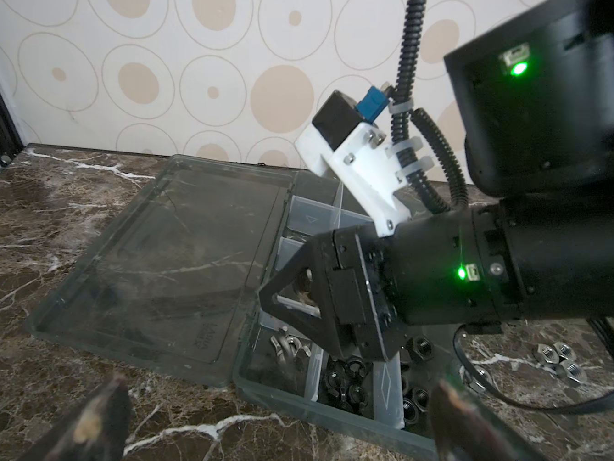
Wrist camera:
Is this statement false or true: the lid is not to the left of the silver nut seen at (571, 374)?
False
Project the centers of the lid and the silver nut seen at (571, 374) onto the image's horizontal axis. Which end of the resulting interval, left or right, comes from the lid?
Left
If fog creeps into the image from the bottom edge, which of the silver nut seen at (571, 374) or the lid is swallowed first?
The silver nut
